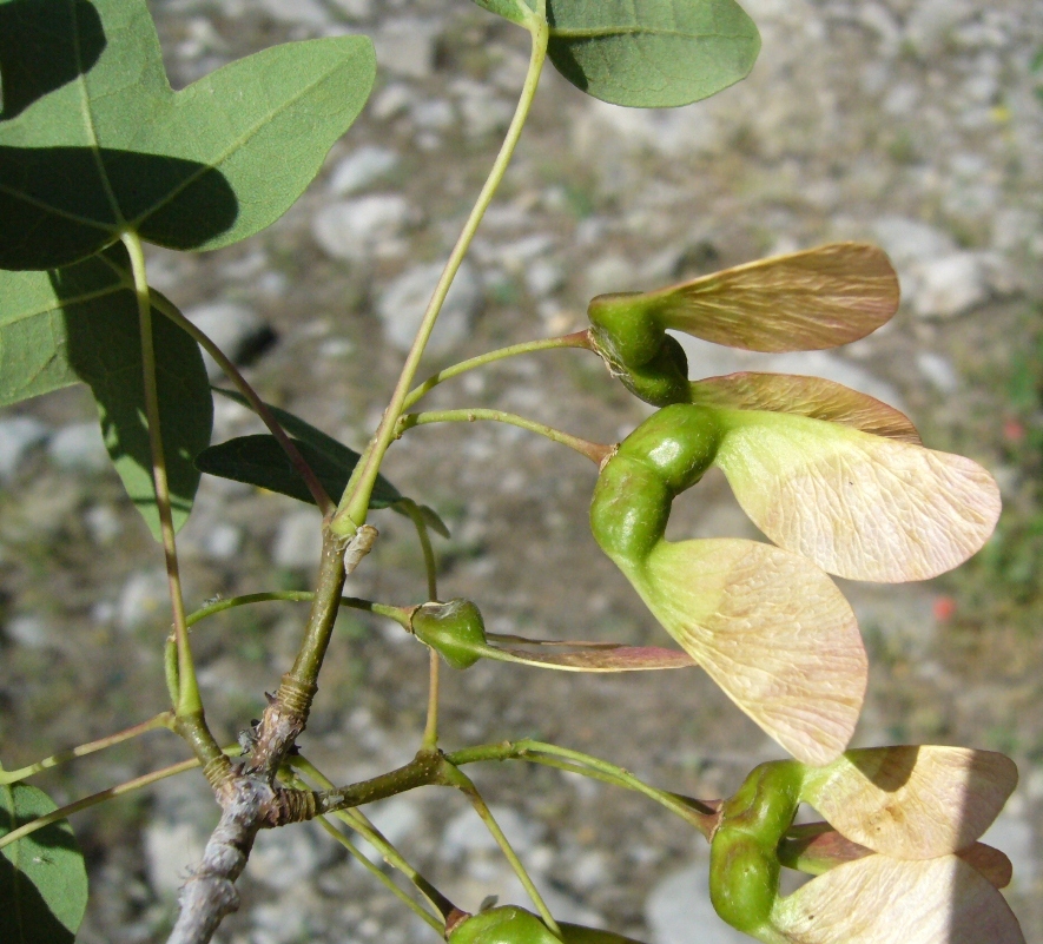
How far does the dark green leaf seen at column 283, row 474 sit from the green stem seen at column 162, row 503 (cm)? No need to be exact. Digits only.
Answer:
1
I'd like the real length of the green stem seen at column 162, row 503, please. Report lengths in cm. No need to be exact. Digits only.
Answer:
4
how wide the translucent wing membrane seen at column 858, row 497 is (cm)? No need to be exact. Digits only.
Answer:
1
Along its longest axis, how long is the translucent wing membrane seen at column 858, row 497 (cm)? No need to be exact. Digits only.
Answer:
2
